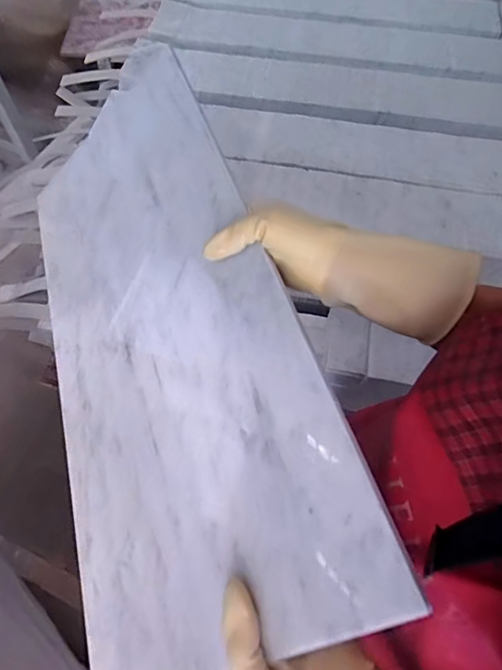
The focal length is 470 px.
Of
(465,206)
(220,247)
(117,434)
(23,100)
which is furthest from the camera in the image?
(23,100)

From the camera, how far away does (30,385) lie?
1332 millimetres

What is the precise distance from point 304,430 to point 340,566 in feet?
0.275

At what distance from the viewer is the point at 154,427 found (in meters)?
0.439

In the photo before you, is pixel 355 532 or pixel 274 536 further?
pixel 274 536

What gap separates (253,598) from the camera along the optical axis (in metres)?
0.344

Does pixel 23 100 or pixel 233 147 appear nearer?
pixel 233 147

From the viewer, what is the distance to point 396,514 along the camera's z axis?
0.337 metres

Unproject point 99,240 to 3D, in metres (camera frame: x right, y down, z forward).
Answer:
(-0.185, -0.117, 0.552)

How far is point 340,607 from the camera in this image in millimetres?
307

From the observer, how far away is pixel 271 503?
0.351 metres

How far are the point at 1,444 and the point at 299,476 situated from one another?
1.180 metres

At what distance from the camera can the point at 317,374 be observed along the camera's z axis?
0.347 metres

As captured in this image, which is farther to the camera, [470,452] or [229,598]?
[229,598]

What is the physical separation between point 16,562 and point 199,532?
2.639 ft

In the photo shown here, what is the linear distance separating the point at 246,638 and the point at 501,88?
1424 millimetres

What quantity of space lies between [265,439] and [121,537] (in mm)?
179

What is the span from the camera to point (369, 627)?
0.294 meters

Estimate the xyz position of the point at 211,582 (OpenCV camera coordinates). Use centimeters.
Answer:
(-3.0, 18.0, 36.9)

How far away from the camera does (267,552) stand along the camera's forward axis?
1.136 feet

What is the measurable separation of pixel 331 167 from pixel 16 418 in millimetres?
1062

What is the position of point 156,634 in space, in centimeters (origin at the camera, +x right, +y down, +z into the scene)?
(-7.5, 23.0, 39.2)

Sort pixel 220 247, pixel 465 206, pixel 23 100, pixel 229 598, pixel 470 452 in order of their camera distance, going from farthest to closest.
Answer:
pixel 23 100
pixel 465 206
pixel 220 247
pixel 229 598
pixel 470 452
